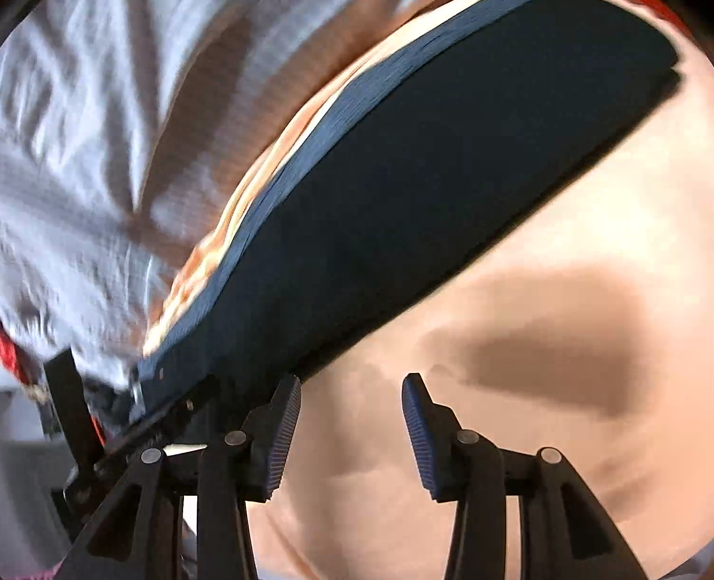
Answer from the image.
camera-to-spot at (324, 172) distance - 0.181 meters.
viewer distance to the spot at (272, 115) - 0.216 meters.
Euclidean the spot at (272, 115)–the spot at (574, 189) - 0.231 meters.
est. distance the spot at (253, 152) to the spot at (143, 242) - 0.175 meters.
range the spot at (222, 138) to the spot at (324, 172) - 0.119 meters.
viewer distance to the spot at (222, 138) - 0.216 meters.
